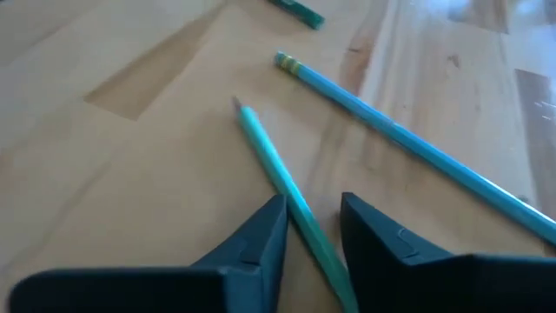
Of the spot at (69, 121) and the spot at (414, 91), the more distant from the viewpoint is the spot at (414, 91).
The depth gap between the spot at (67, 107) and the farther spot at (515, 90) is two centimetres.
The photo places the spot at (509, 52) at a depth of fifteen centimetres.
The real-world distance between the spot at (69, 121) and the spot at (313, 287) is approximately eleven centimetres.
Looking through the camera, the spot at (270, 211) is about nine centimetres away.
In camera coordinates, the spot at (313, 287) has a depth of eight centimetres.
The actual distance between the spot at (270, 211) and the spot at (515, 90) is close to thirteen centimetres.
